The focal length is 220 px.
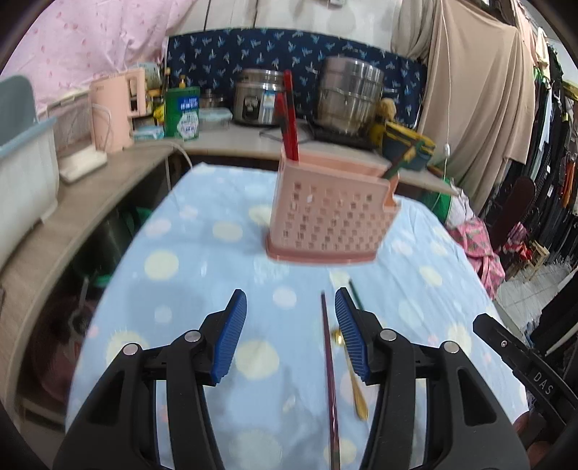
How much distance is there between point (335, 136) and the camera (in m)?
0.799

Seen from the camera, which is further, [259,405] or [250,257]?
[250,257]

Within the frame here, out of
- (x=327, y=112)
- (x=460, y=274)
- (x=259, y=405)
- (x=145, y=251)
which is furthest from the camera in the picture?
(x=327, y=112)

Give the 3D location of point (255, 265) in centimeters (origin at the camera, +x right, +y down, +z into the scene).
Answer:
(-4.7, 4.3, 30.3)

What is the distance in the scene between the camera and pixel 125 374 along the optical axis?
48 millimetres

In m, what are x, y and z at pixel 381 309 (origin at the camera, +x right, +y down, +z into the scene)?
(0.127, 0.104, 0.278)

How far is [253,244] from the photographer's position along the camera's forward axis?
33.4 cm

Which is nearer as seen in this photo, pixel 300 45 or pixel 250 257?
pixel 250 257

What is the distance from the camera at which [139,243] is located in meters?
0.289

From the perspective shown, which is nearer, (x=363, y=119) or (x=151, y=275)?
(x=151, y=275)

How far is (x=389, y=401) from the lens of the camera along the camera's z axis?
0.143ft

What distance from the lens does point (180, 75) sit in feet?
2.890

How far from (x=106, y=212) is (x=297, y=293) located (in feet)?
1.149

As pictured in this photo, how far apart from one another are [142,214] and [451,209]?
1.269m

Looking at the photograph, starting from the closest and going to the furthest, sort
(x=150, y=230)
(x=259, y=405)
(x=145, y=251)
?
(x=259, y=405) < (x=145, y=251) < (x=150, y=230)

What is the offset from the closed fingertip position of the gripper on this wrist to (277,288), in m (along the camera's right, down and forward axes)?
(-0.015, 0.034, 0.151)

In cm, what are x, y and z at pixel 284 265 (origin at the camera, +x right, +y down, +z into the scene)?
(-0.7, 4.4, 31.4)

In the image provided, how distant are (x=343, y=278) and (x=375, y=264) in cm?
7.3

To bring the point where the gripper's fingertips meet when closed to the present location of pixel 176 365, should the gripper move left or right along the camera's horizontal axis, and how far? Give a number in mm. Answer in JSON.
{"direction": "left", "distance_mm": 38}

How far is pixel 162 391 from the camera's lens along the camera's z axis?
15.1 centimetres

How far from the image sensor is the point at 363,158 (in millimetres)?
747

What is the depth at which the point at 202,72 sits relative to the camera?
2.934 ft

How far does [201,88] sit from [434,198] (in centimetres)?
132.3

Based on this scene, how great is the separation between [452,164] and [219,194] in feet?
4.555

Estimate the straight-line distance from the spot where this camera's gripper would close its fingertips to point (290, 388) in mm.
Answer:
131

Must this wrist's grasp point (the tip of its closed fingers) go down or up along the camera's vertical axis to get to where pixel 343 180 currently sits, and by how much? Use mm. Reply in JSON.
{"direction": "up", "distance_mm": 97}

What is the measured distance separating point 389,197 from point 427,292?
0.172m
